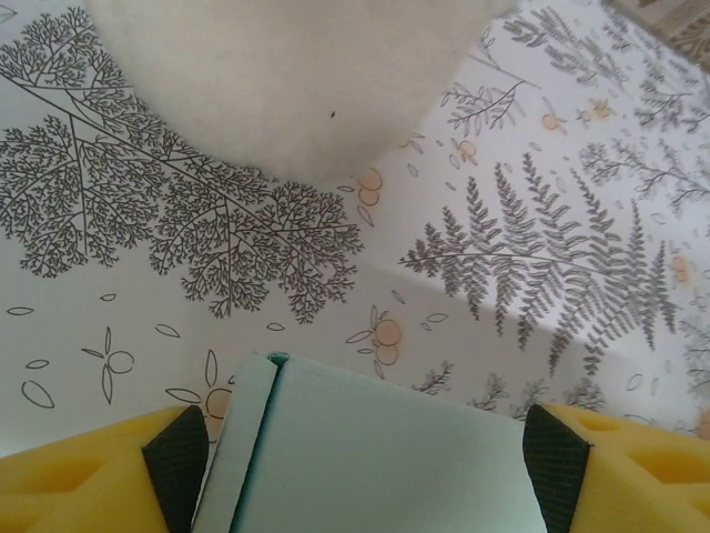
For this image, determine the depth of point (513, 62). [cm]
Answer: Relative to the camera, point (513, 62) sits at a depth of 21.5 cm.
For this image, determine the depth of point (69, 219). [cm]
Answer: Relative to the camera, point (69, 219) sits at a depth of 12.8 cm.
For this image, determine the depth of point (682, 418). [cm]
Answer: Relative to the camera, point (682, 418) sits at a depth of 20.8 cm.
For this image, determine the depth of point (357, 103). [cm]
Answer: Relative to the camera, point (357, 103) sits at a depth of 10.3 cm.
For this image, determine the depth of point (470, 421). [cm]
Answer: Relative to the camera, point (470, 421) sits at a depth of 10.8 cm.
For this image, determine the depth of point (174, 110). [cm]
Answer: Relative to the camera, point (174, 110) sits at a depth of 10.5 cm.
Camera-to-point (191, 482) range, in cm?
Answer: The distance from the camera to point (191, 482) is 8.7 cm.
